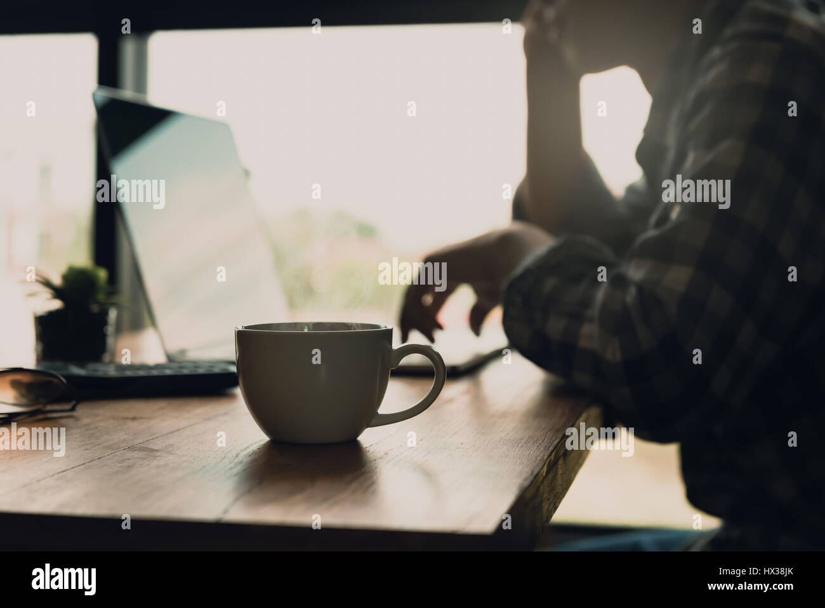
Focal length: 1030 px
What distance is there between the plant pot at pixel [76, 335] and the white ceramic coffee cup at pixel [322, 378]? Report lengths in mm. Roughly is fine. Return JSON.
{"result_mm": 373}
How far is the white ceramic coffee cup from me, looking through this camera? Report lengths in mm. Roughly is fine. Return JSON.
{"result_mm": 617}
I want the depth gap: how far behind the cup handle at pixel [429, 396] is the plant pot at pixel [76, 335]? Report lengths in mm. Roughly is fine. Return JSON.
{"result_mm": 247}
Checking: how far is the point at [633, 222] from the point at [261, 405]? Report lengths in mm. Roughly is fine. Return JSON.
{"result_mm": 622}
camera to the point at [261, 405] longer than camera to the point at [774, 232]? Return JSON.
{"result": false}
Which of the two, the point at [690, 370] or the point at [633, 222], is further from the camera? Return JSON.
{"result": "point at [633, 222]"}
